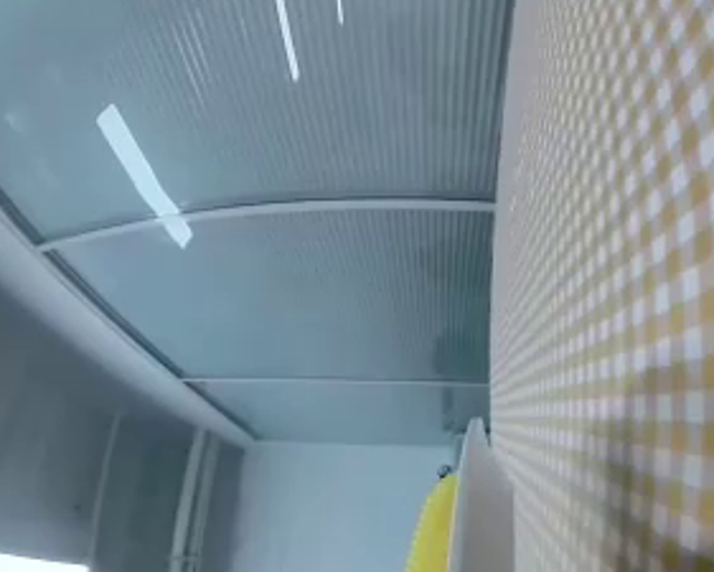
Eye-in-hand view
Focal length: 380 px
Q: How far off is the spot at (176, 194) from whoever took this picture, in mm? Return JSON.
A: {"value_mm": 1235}
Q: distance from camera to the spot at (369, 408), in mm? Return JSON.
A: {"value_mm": 2284}
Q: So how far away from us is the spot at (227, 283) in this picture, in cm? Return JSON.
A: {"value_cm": 154.1}
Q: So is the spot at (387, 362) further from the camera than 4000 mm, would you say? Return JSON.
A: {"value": false}
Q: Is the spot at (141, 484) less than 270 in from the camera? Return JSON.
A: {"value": true}
